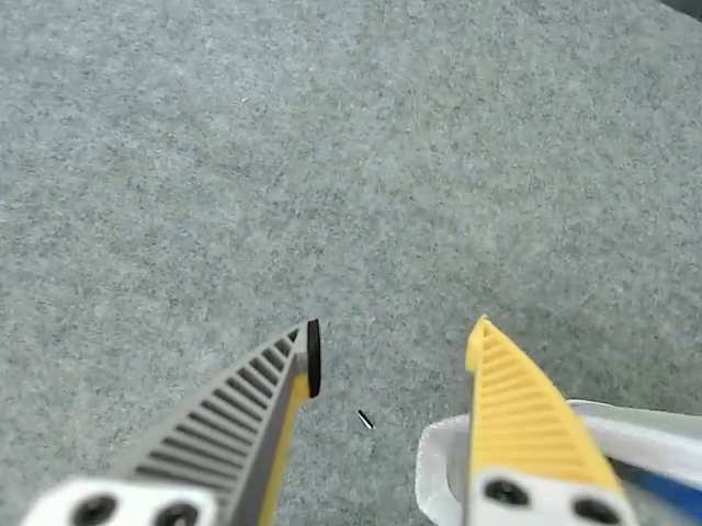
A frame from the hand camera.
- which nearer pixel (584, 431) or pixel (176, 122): pixel (584, 431)
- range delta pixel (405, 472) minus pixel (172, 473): 22.0 cm
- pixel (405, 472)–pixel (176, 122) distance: 25.8 cm
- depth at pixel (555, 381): 32.5 cm
